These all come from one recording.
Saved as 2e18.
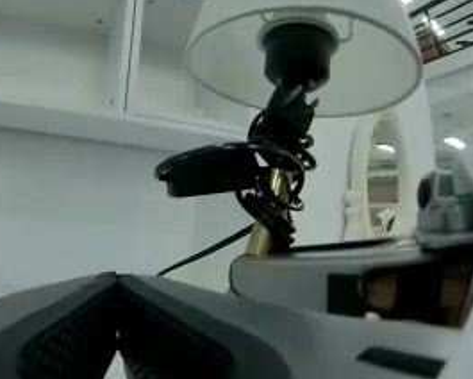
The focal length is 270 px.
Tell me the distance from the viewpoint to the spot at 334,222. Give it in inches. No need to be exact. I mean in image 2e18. 45
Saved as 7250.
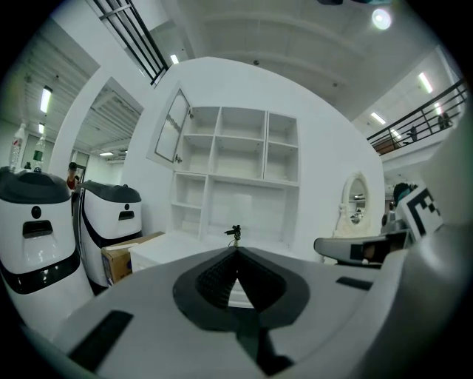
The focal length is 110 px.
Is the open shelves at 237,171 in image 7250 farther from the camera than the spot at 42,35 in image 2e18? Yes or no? yes
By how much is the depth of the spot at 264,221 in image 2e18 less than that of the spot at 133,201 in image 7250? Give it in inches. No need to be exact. 25
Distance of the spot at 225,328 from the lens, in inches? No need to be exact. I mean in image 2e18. 3
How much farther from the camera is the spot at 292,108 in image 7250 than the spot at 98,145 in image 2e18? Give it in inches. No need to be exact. 19
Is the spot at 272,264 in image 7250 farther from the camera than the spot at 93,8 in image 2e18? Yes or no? no
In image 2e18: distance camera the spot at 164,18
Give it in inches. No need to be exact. 23
